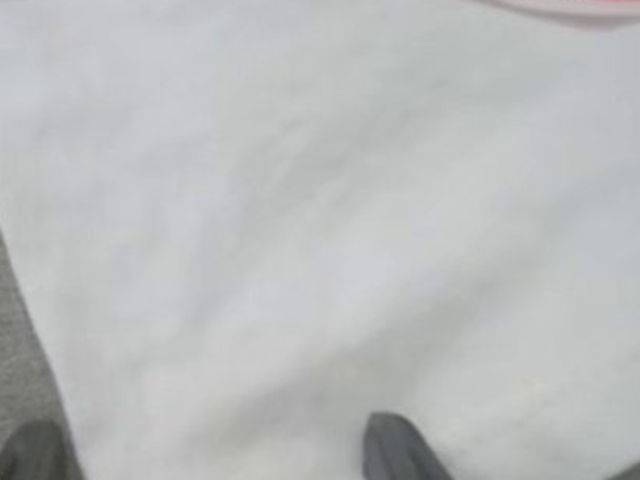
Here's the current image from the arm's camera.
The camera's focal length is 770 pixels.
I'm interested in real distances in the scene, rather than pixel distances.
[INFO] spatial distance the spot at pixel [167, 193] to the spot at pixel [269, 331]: 1.0 inches
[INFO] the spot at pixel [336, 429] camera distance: 3.9 inches
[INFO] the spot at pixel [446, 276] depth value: 4.3 inches
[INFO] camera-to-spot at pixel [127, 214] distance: 4.3 inches
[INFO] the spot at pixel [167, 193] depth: 4.4 inches
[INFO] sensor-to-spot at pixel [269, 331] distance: 4.1 inches
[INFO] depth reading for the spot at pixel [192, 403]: 3.8 inches
